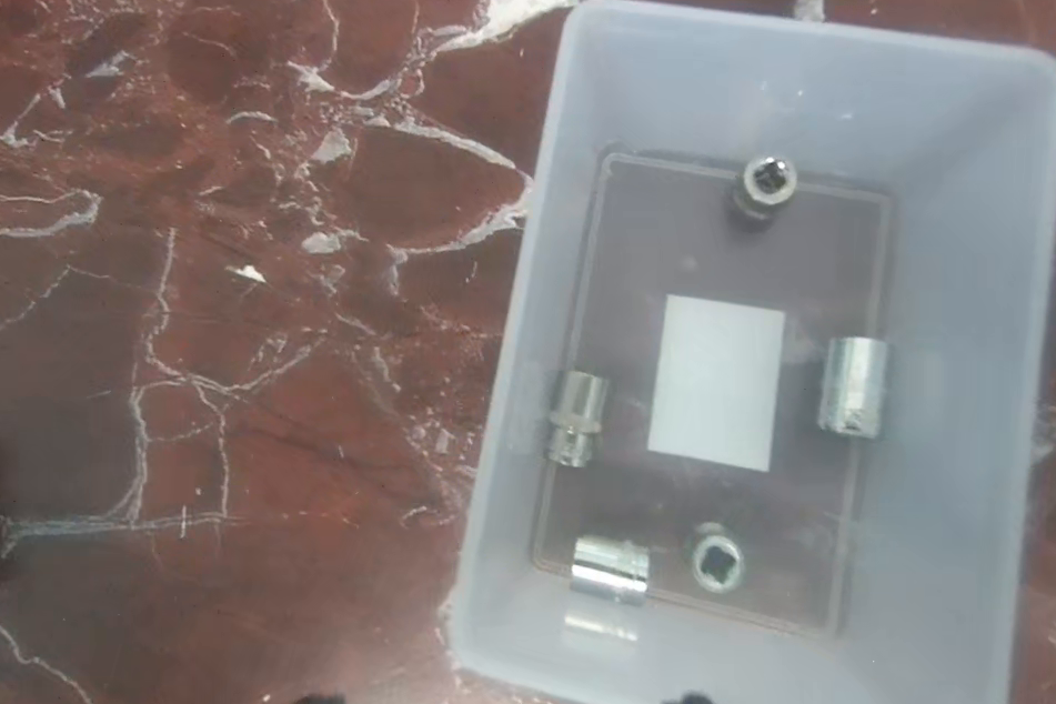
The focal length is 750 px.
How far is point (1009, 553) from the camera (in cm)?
14.9
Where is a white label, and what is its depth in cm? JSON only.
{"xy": [718, 360], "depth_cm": 23.0}
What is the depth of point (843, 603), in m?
0.216
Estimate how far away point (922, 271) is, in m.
0.209
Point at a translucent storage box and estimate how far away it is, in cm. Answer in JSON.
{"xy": [822, 268], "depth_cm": 23.0}
